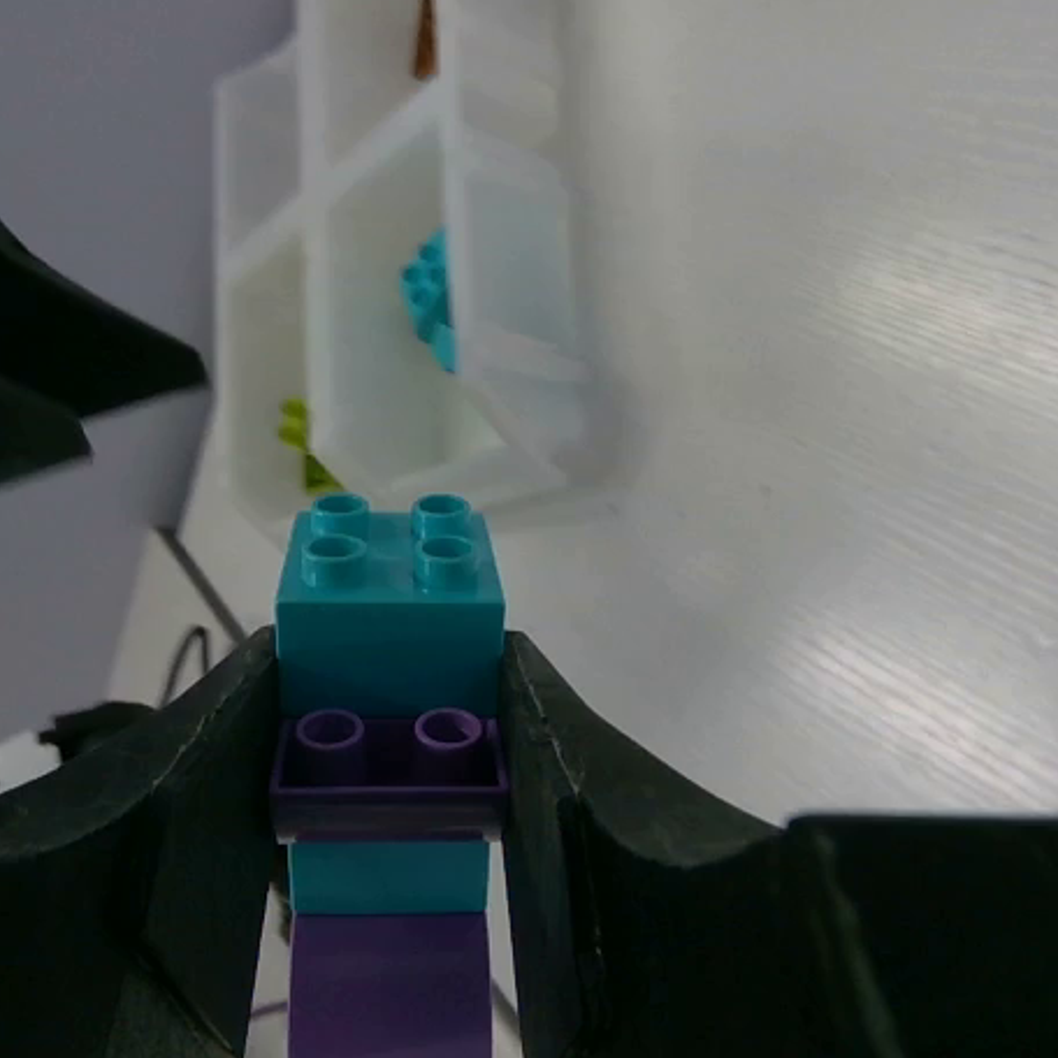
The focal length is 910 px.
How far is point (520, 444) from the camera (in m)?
0.400
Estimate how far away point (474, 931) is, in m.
0.145
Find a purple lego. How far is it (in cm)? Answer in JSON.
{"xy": [390, 991], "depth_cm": 14.1}
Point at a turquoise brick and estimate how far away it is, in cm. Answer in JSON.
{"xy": [358, 875], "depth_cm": 14.0}
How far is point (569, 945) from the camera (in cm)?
6.6
